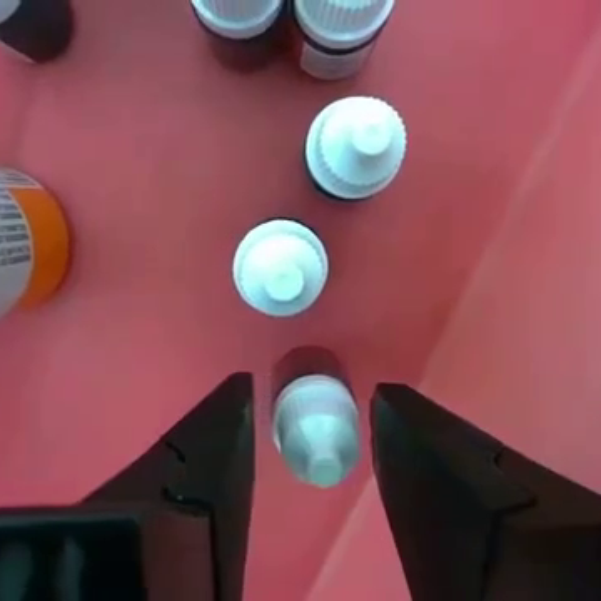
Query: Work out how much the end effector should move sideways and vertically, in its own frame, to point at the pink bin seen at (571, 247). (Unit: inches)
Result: right by 2.6 inches, then up by 0.9 inches
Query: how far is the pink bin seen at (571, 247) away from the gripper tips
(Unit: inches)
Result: 3.1 inches
